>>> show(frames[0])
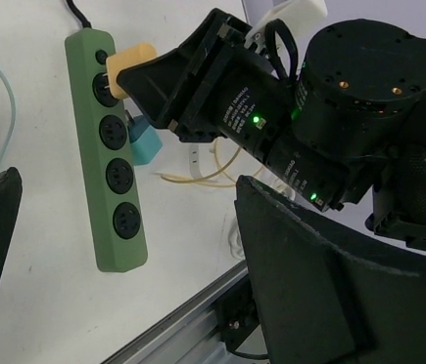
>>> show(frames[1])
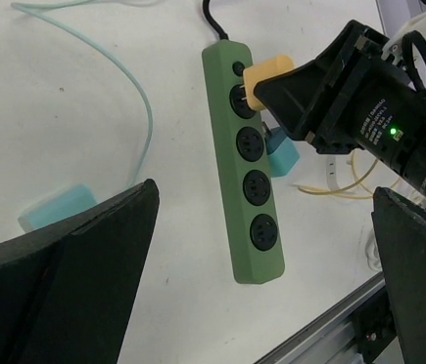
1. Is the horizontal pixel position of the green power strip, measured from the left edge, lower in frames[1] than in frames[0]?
No.
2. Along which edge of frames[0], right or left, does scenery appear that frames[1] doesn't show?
Right.
